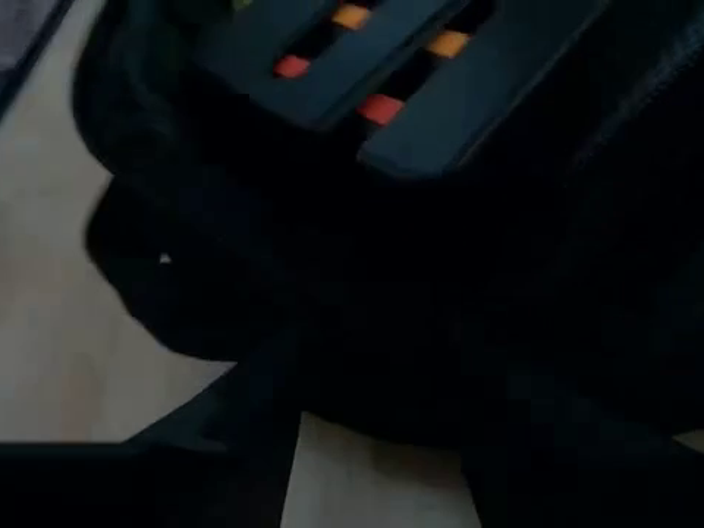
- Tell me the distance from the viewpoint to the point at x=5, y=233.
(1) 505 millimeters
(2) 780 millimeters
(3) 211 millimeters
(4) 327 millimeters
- 3
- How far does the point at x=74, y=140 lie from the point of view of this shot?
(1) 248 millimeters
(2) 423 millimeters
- 1
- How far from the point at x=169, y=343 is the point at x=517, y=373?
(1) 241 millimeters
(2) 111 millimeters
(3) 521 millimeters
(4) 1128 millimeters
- 2
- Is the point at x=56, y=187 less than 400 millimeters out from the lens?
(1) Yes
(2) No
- 1
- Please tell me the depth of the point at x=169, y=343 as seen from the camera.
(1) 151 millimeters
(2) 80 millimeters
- 1
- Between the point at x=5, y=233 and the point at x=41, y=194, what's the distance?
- 25 millimeters
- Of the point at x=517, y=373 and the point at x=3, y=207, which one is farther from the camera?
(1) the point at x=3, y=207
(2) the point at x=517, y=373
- 1
